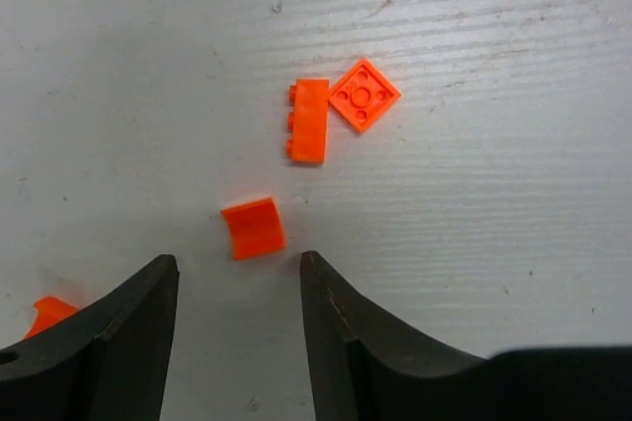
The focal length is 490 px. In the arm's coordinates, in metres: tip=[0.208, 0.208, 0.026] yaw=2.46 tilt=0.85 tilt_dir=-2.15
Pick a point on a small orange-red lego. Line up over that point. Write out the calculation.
Small orange-red lego: pixel (309, 94)
Going straight down, the gripper lands at: (239, 262)
Gap right in the image ≈ 0.022 m
Gap up in the image ≈ 0.049 m
Image right, in the arm's axes = (cos(yaw), sin(yaw)) = (cos(2.46), sin(2.46)) = (-0.777, 0.630)
Image up, in the arm's axes = (-sin(yaw), cos(yaw)) = (-0.630, -0.777)
Move = gap right × image right + gap up × image up = 0.022 × (-0.777, 0.630) + 0.049 × (-0.630, -0.777) = (-0.048, -0.024) m
Goal = tip + move = (0.208, 0.208) + (-0.048, -0.024) = (0.160, 0.184) m
Length of the move = √((-0.048)² + (-0.024)²) = 0.054 m
Lined up before the move (within 0.02 m)? 0.054 ≥ 0.02, so no
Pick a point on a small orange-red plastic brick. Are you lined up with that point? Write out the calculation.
Small orange-red plastic brick: pixel (254, 222)
Going straight down, the gripper lands at: (239, 262)
Gap right in the image ≈ 0.006 m
Gap up in the image ≈ 0.012 m
Image right, in the arm's axes = (cos(yaw), sin(yaw)) = (cos(2.46), sin(2.46)) = (-0.777, 0.630)
Image up, in the arm's axes = (-sin(yaw), cos(yaw)) = (-0.630, -0.777)
Move = gap right × image right + gap up × image up = 0.006 × (-0.777, 0.630) + 0.012 × (-0.630, -0.777) = (-0.012, -0.006) m
Goal = tip + move = (0.208, 0.208) + (-0.012, -0.006) = (0.196, 0.202) m
Length of the move = √((-0.012)² + (-0.006)²) = 0.013 m
Lined up (within 0.02 m)? 0.013 < 0.02, so yes
